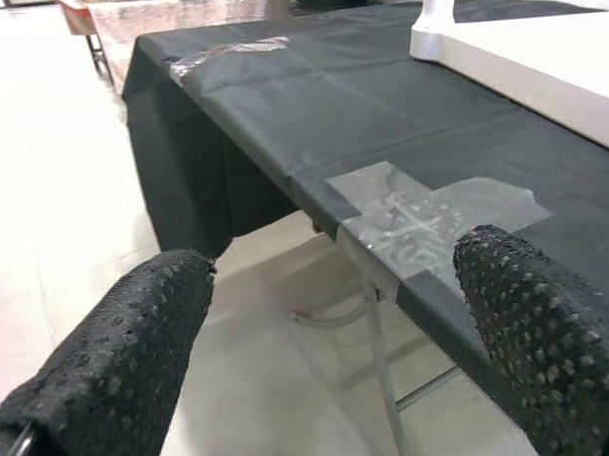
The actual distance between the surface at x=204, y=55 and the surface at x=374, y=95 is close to 0.240 m.
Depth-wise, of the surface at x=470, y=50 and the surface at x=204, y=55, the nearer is the surface at x=470, y=50.
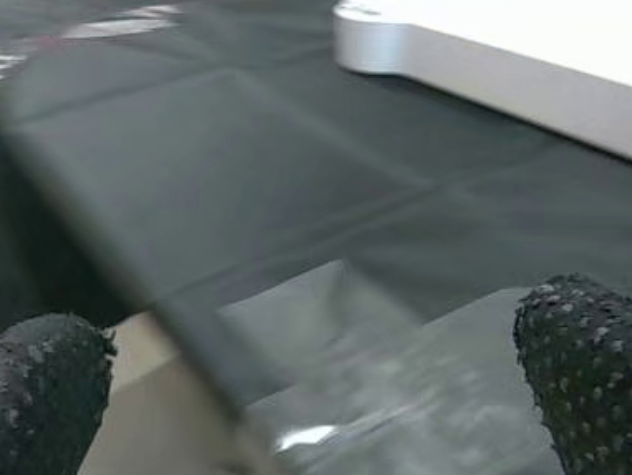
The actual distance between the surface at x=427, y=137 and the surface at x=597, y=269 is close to 0.117 m.
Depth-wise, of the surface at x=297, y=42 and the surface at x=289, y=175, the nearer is the surface at x=289, y=175.
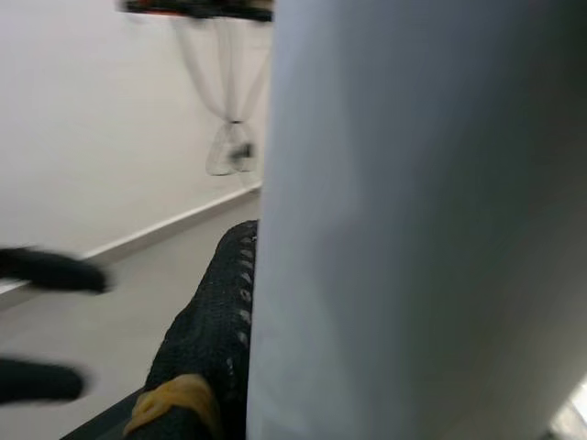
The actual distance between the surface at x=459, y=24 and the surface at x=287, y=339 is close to 0.056 m.
